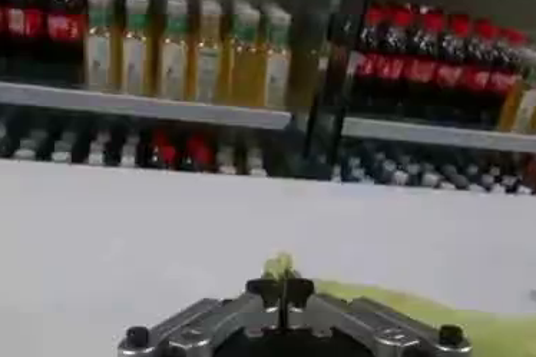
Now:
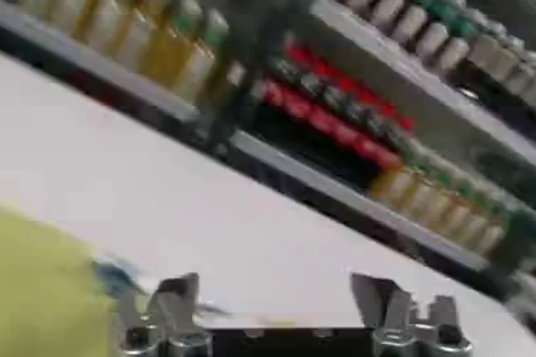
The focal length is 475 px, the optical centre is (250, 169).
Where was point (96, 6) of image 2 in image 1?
[158, 53]
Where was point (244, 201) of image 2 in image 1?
[424, 224]
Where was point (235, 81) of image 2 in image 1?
[324, 67]
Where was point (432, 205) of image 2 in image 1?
out of view
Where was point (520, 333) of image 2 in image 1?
out of view
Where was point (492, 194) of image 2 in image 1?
out of view
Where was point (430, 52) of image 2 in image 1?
out of view
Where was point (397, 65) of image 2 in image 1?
out of view
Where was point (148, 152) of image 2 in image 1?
[306, 214]
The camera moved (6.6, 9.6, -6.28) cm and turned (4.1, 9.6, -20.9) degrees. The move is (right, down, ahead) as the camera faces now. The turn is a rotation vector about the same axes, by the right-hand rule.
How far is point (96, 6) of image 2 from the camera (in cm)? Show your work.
Match in image 1: (158, 53)
Lens distortion: small
Corrected for the turn = (158, 53) rotated by (-4.1, -9.6, 20.9) degrees = (120, 44)
Shift in y = 44 - 6 = 38 px
Pixels from centre = 44 - 169 = -125 px
Depth = (focal length * move down - pixels from centre * move ahead) / shift = (475 * 9.6 - (-125) * (-6.28)) / 38 = (4560 - 785) / 38 = 3775 / 38 = 99.3 cm
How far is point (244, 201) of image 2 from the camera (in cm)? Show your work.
Match in image 1: (424, 224)
Lens distortion: small
Corrected for the turn = (424, 224) rotated by (-4.1, -9.6, 20.9) degrees = (306, 298)
Shift in y = 298 - 201 = 97 px
Pixels from centre = 298 - 169 = 129 px
Depth = (focal length * move down - pixels from centre * move ahead) / shift = (475 * 9.6 - 129 * (-6.28)) / 97 = (4560 - (-810.12)) / 97 = 5370.12 / 97 = 55.4 cm
